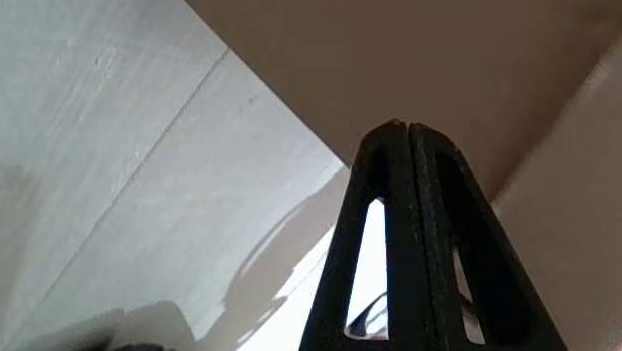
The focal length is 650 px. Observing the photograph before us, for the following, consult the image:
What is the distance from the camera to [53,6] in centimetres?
19.1

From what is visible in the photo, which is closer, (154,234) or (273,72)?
(273,72)

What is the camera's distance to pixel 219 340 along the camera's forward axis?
53.5 cm

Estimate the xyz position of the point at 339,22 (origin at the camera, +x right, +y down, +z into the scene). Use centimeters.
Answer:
(0.7, -3.8, 16.1)

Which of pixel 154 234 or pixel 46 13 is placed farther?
pixel 154 234

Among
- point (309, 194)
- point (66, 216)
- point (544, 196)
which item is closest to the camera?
point (544, 196)

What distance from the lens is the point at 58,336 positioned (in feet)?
1.151

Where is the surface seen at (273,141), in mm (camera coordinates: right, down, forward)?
(-21, -19, 370)

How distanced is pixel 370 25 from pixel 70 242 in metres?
0.195

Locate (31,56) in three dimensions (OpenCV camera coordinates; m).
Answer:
(-0.083, -0.035, 0.199)

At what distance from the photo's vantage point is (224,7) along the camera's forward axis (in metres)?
0.176

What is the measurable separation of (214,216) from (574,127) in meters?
0.271

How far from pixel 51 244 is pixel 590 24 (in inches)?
9.32

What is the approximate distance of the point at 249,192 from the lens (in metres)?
0.394

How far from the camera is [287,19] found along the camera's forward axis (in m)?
0.168

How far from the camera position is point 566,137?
0.457 ft

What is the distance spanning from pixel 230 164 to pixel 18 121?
145 mm

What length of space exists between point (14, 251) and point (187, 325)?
21.3cm

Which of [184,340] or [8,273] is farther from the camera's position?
[184,340]

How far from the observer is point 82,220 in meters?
0.290

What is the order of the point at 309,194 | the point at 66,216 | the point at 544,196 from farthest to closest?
the point at 309,194 → the point at 66,216 → the point at 544,196

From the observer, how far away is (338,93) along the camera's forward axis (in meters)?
0.162

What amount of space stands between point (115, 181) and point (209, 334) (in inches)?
9.76
